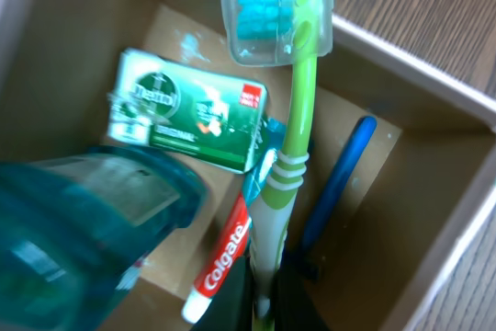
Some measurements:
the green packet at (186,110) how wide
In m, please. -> 0.049
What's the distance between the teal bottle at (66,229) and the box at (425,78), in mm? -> 124
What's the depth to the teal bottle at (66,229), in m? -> 0.091
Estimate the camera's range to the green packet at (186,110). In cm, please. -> 17.2
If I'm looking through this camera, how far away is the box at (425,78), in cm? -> 9.8
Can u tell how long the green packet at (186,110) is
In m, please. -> 0.089
